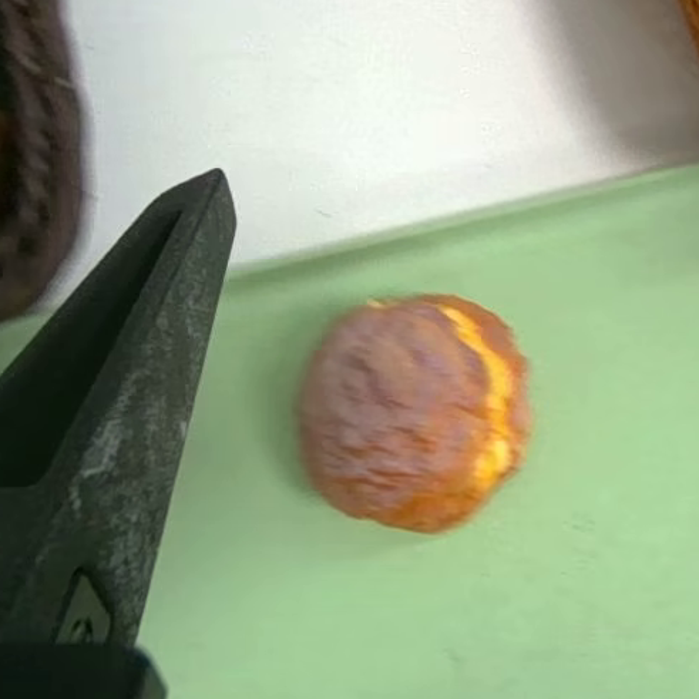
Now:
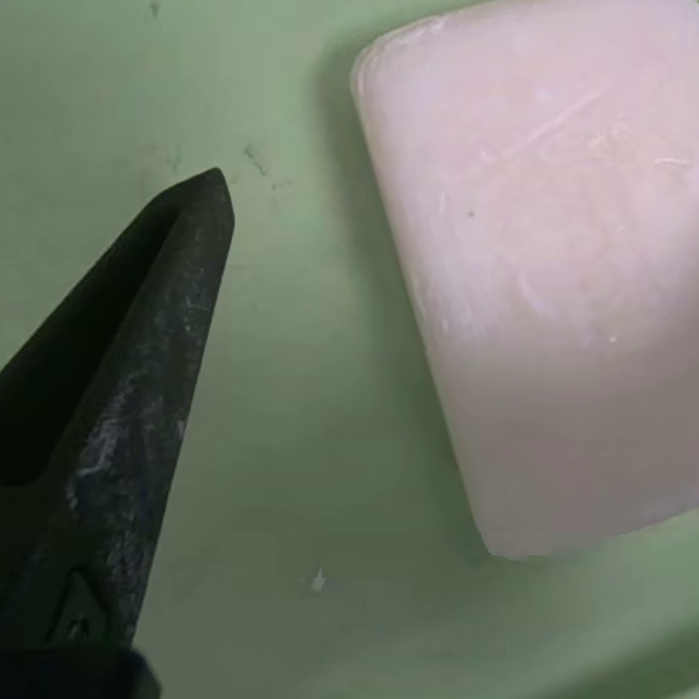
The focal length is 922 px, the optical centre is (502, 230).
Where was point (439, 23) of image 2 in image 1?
out of view
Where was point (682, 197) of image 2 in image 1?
out of view
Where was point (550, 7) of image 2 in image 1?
out of view
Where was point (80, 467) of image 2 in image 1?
on the gripper
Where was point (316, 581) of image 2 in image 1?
out of view
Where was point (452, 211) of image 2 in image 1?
out of view
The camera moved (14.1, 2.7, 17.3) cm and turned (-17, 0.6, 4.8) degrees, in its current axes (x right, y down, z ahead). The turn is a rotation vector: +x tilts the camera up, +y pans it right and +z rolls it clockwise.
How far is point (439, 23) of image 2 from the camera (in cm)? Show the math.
Same point in image 1: out of view, so can't triangulate
Depth by eye ≈ 14.4 cm
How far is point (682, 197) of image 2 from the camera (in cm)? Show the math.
Same point in image 1: out of view, so can't triangulate
Depth by eye ≈ 14.5 cm
